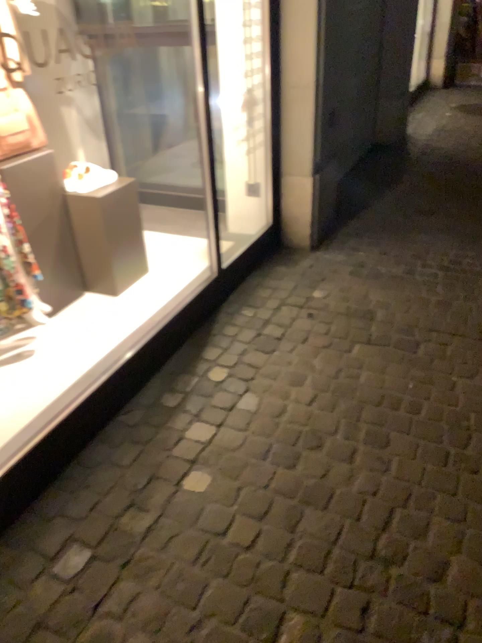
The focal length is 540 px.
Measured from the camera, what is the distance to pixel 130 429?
1.88 meters

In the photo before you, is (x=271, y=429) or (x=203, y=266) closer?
(x=271, y=429)

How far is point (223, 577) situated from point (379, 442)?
27.8 inches

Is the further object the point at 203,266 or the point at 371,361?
the point at 203,266

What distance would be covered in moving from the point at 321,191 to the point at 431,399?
163cm

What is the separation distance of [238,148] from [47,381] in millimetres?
1684

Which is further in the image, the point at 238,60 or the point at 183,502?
the point at 238,60

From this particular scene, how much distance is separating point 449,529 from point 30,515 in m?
1.21

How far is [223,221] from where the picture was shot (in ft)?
9.36

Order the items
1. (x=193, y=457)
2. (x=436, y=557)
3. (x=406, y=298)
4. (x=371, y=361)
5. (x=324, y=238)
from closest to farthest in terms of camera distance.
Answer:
(x=436, y=557), (x=193, y=457), (x=371, y=361), (x=406, y=298), (x=324, y=238)

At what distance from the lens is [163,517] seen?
1.57m

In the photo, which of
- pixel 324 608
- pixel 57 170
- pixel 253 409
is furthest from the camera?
pixel 57 170

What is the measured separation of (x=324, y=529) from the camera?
60.2 inches

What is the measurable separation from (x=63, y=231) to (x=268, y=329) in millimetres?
1047

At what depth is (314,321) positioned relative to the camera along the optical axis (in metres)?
2.48

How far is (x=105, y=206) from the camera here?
8.08 ft

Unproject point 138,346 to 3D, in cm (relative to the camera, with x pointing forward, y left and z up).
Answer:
(207, 39, -12)

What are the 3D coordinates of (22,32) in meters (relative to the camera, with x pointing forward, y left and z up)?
(3.21, 1.30, 1.68)

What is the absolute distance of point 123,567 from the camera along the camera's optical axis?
143cm

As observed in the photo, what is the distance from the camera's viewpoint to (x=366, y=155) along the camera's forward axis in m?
4.89

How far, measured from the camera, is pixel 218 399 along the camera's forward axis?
2.02m

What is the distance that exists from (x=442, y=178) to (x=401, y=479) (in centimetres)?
316

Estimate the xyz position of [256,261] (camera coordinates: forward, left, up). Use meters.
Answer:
(3.02, -0.09, 0.30)
